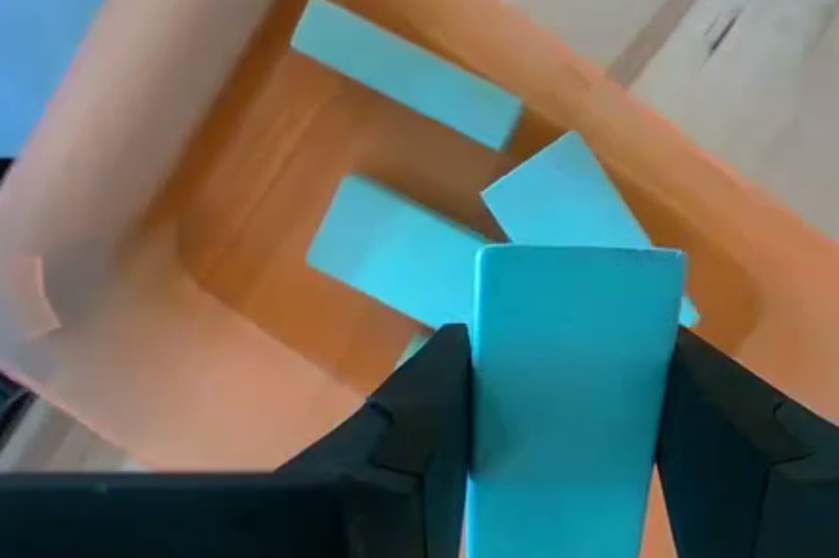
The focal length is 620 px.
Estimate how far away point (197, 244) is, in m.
0.20
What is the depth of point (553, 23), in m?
0.18
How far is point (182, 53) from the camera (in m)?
0.15
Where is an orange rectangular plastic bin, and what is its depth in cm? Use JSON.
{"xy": [148, 307], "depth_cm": 18.0}
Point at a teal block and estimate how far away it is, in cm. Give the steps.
Position in the image: (345, 42)
Endpoints: (300, 19), (513, 127)
Span in the image = √((513 - 300)² + (127 - 19)²) = 239 px
Actual span ≈ 6.1 cm
Distance = focal length · actual span / span in the image = 620 · 6.1 / 239 = 15.8 cm
